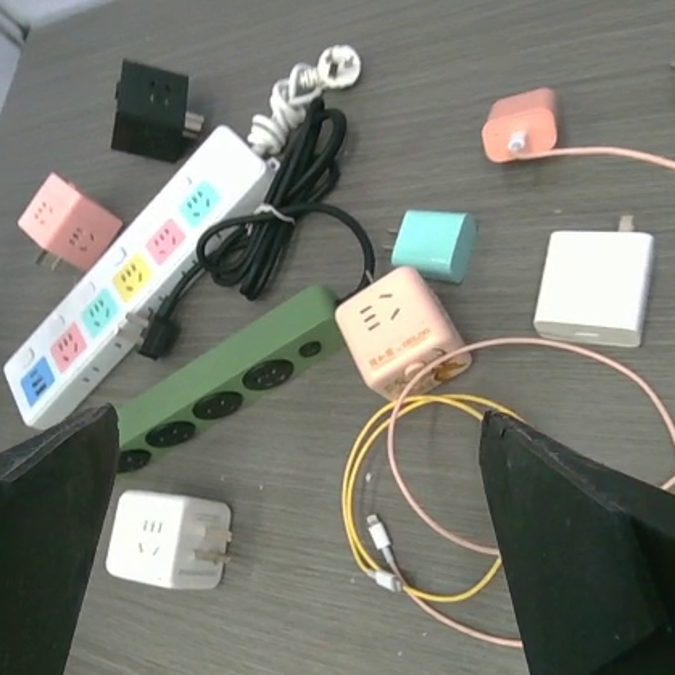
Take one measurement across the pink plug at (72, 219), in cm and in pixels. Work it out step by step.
Actual span ≈ 6.0 cm
Edge pixels: (49, 252), (88, 197)
Span in the image = √((88 − 49)² + (252 − 197)²) = 67 px
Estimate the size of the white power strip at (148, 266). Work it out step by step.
Actual span ≈ 29.7 cm
Edge pixels: (19, 411), (252, 152)
Span in the image = √((252 − 19)² + (411 − 152)²) = 348 px
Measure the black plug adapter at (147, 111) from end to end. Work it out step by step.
Actual span ≈ 8.1 cm
Edge pixels: (116, 103), (202, 125)
Span in the image = √((202 − 116)² + (125 − 103)²) = 89 px
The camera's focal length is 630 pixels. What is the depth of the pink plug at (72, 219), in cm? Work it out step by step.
Distance from the camera = focal length × actual span ÷ span in the image = 630 × 6.0 ÷ 67 = 56.4 cm
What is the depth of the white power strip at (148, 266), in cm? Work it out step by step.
Distance from the camera = focal length × actual span ÷ span in the image = 630 × 29.7 ÷ 348 = 53.8 cm
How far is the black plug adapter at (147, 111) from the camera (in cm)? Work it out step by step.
Distance from the camera = focal length × actual span ÷ span in the image = 630 × 8.1 ÷ 89 = 57.3 cm
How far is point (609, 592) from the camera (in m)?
0.086
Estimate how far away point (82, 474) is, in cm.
13.1
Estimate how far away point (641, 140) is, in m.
0.382
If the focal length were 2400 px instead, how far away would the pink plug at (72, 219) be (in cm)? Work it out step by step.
Distance from the camera = focal length × actual span ÷ span in the image = 2400 × 6.0 ÷ 67 = 214.9 cm
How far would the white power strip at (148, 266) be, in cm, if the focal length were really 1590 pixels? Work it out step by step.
Distance from the camera = focal length × actual span ÷ span in the image = 1590 × 29.7 ÷ 348 = 135.7 cm
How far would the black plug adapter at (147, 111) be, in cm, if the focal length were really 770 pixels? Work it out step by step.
Distance from the camera = focal length × actual span ÷ span in the image = 770 × 8.1 ÷ 89 = 70.1 cm
